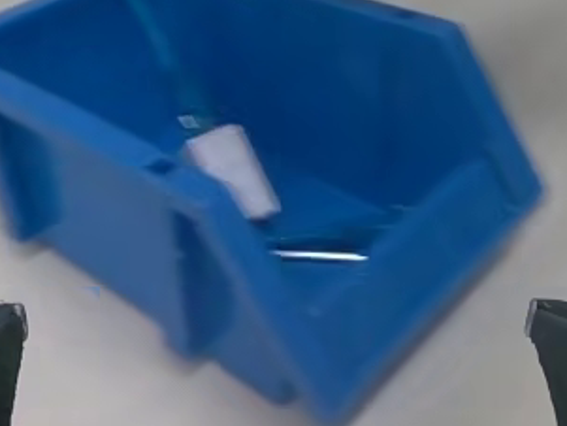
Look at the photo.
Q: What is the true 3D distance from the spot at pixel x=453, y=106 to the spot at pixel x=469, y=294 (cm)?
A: 7.5 centimeters
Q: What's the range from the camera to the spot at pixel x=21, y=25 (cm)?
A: 30.1 centimeters
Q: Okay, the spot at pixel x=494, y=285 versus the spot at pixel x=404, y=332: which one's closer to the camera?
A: the spot at pixel x=404, y=332
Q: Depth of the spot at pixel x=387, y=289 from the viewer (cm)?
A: 23.7 centimeters
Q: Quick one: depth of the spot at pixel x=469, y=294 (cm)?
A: 29.7 centimeters
